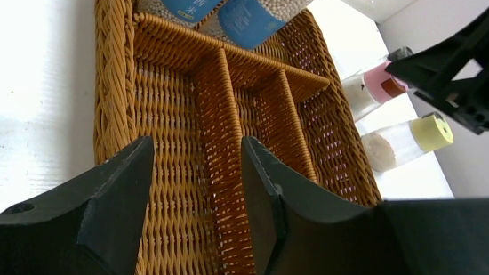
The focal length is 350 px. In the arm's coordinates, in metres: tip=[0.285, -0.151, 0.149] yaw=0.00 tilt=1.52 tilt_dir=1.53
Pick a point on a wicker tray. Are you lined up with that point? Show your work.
Wicker tray: at (174, 84)
Where the gripper would land, going straight down: (85, 221)
Error right in the picture ≈ 0.057 m
Error up in the picture ≈ 0.140 m
Picture right, in the arm's axes = (cos(yaw), sin(yaw)) = (cos(0.00), sin(0.00)) = (1.000, 0.000)
Picture up, in the arm's axes = (-sin(yaw), cos(yaw)) = (0.000, 1.000)
Move = error right × picture right + error up × picture up = 0.057 × (1.000, 0.000) + 0.140 × (0.000, 1.000) = (0.057, 0.140) m
Target = tip + move = (0.285, -0.151) + (0.057, 0.140) = (0.342, -0.011) m
Distance to move = √(0.057² + 0.140²) = 0.151 m
Lined up (within 0.02 m)? 0.151 ≥ 0.02, so no
